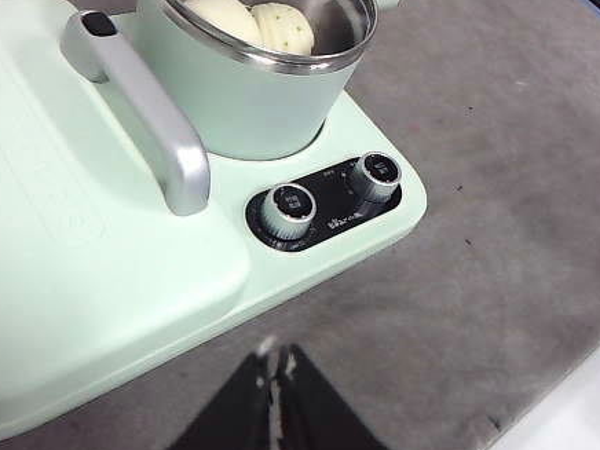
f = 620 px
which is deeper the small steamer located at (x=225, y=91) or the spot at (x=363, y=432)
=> The small steamer located at (x=225, y=91)
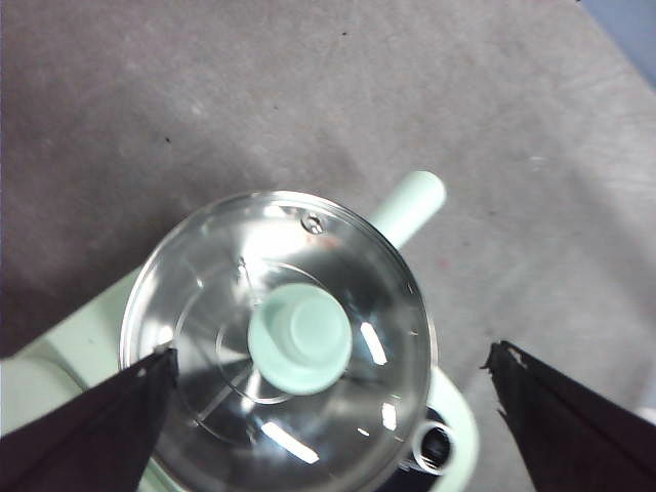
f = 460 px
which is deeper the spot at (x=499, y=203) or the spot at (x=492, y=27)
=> The spot at (x=492, y=27)
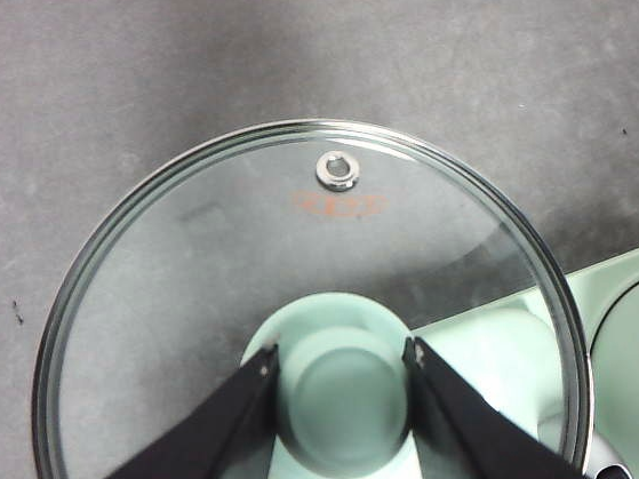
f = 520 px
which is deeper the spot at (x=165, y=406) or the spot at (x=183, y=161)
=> The spot at (x=165, y=406)
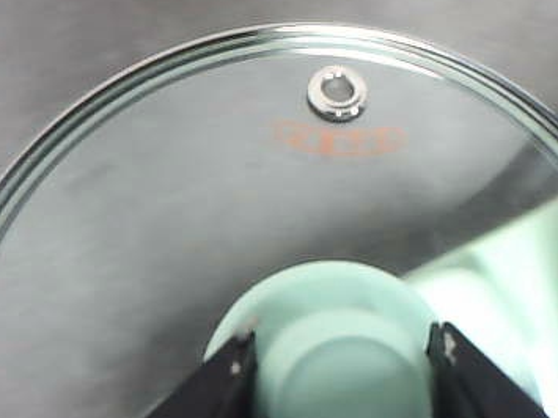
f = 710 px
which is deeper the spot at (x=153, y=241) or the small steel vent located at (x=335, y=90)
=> The spot at (x=153, y=241)
